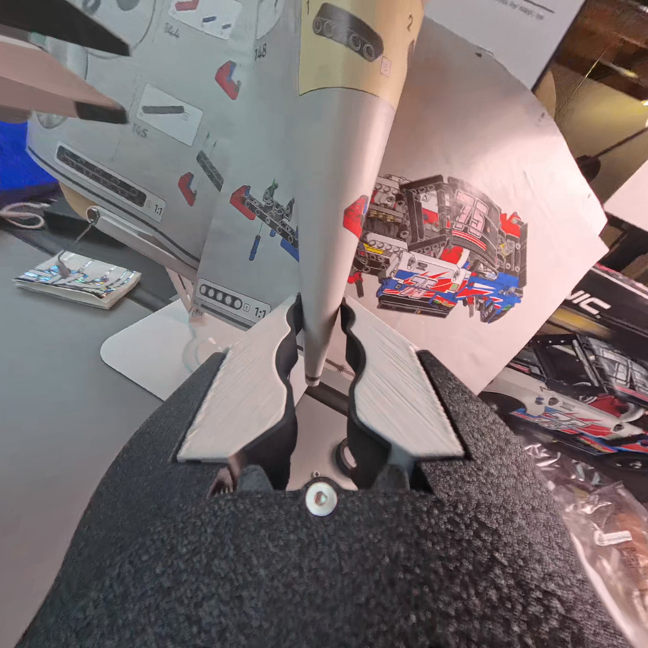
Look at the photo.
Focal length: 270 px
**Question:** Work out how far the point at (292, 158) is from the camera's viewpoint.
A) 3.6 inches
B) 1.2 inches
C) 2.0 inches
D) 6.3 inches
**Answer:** D

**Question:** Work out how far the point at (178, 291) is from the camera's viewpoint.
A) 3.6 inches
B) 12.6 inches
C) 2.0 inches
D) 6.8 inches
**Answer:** B

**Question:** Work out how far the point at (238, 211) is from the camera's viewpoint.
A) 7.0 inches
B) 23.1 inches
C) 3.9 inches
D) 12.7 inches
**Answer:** A

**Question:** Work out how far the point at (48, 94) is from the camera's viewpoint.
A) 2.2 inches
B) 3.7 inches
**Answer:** B

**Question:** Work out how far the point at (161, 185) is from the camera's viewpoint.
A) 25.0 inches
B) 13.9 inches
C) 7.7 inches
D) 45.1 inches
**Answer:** C

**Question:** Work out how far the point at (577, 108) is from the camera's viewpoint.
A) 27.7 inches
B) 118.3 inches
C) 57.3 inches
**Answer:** B

